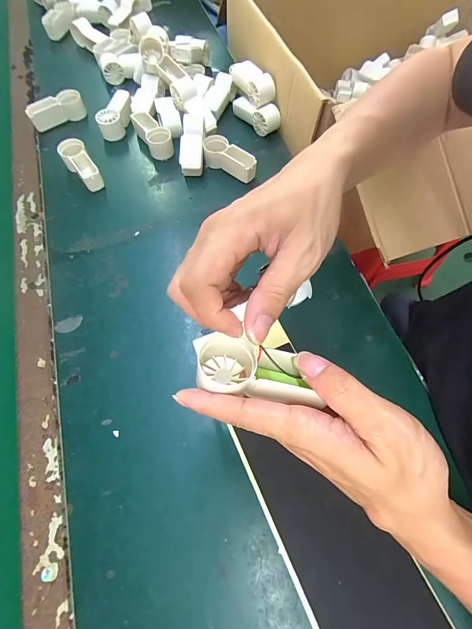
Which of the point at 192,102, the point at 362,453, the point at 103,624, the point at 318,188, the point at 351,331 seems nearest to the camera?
the point at 362,453

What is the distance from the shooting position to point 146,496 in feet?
1.006

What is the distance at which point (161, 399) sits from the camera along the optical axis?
34.5cm

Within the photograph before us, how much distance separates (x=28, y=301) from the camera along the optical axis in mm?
394

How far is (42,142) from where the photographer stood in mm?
537

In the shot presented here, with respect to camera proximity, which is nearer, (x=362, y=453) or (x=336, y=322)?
(x=362, y=453)

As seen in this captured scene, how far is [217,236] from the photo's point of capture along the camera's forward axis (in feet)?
0.566

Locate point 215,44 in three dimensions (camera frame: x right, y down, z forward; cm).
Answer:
(-4.6, -60.7, 69.5)

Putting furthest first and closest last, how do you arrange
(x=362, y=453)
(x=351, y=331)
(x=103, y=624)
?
(x=351, y=331), (x=103, y=624), (x=362, y=453)

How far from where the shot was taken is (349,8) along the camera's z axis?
0.817 meters

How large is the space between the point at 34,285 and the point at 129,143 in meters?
0.307

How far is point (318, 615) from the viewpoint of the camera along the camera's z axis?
0.873 ft

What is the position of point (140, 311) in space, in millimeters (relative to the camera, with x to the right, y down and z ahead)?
(-120, -4, 387)

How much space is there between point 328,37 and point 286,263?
3.576 ft

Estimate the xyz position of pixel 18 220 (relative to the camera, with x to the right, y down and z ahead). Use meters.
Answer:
(-0.319, -0.139, 0.454)

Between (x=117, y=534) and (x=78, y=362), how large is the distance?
0.600 feet

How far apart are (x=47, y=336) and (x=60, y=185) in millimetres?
257

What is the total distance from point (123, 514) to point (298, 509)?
0.553 feet

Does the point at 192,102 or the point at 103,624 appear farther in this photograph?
the point at 192,102

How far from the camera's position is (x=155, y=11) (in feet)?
2.651

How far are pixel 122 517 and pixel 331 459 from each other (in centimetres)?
23.4

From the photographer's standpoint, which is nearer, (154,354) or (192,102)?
(154,354)

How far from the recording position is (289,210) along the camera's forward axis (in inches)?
7.16
